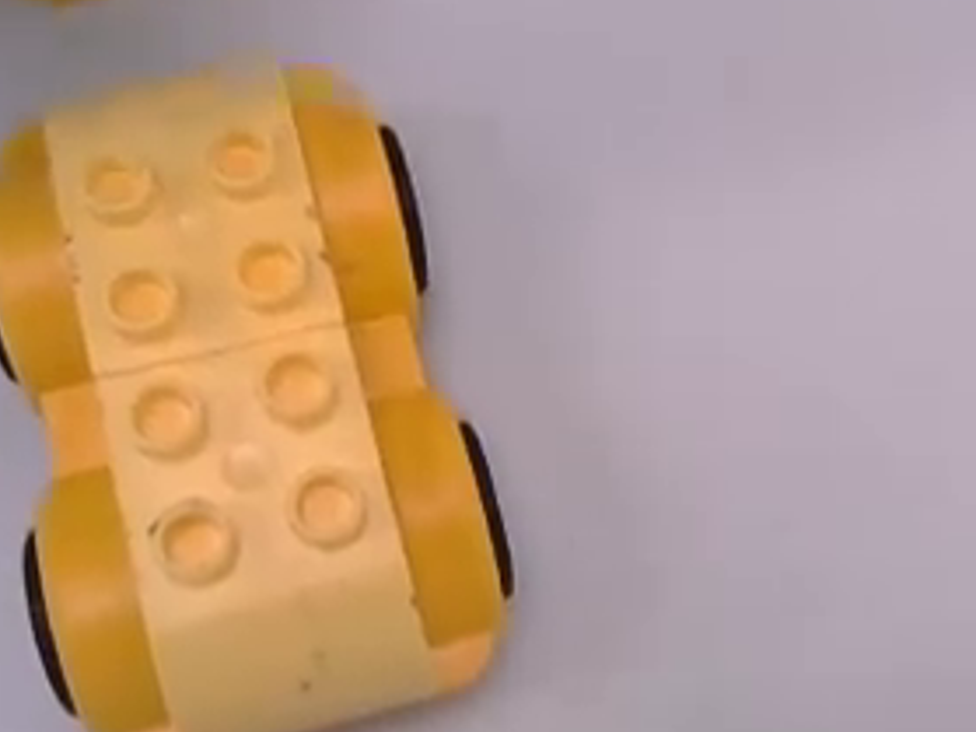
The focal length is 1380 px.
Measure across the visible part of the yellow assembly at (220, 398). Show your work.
True size ≈ 8.8 cm
Edges: (137, 90), (310, 729)
Size in the image = √((310 - 137)² + (729 - 90)²) = 662 px
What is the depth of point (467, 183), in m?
0.23
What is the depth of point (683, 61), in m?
0.24
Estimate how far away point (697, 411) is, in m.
0.23
